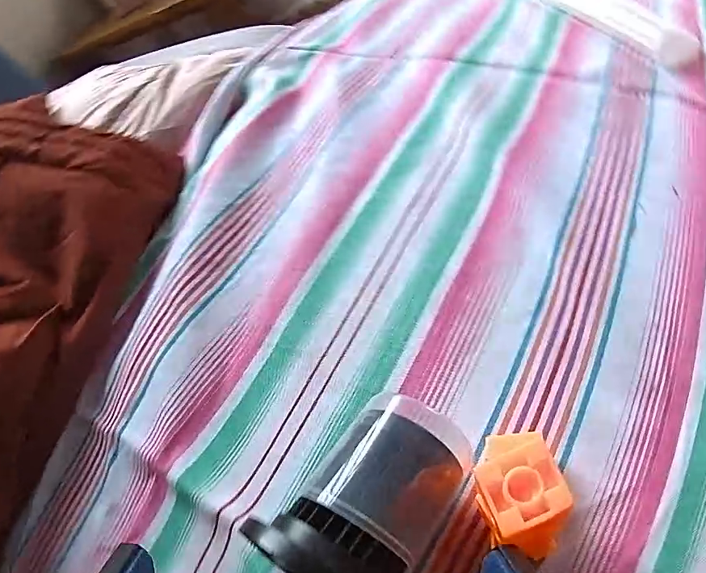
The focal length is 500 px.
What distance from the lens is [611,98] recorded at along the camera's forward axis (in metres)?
0.270

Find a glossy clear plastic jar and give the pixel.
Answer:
[392, 485]

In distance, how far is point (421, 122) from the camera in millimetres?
296

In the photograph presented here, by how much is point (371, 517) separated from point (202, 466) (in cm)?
9.5

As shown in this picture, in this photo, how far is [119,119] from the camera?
418 millimetres

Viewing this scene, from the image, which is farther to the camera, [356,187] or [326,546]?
[356,187]

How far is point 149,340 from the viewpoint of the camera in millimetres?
237

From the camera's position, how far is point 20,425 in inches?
8.20

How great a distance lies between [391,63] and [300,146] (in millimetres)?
110

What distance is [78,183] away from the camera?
28.4 centimetres

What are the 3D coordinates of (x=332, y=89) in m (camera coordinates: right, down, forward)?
(-0.013, -0.148, 0.348)

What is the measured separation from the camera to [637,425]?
0.157 metres

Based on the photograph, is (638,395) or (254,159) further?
(254,159)

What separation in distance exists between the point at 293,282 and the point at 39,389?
147 mm

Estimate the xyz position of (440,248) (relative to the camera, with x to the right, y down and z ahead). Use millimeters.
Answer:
(41, -19, 232)

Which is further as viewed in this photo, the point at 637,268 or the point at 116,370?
the point at 116,370

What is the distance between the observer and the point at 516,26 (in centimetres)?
35.1

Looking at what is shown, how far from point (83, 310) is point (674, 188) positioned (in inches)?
12.80
